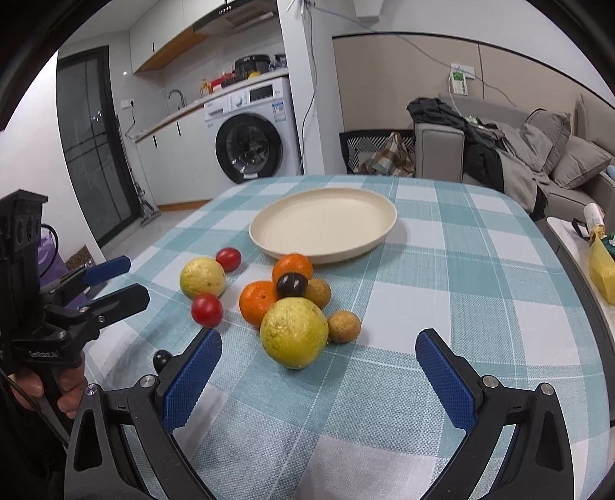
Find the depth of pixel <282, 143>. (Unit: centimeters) about 116.3 cm
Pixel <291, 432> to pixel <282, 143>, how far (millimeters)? about 1313 mm
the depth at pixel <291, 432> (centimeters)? about 12.4 cm
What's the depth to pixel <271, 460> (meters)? about 0.108 m
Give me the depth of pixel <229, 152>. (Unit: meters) about 1.272 m
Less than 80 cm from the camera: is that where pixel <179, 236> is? yes
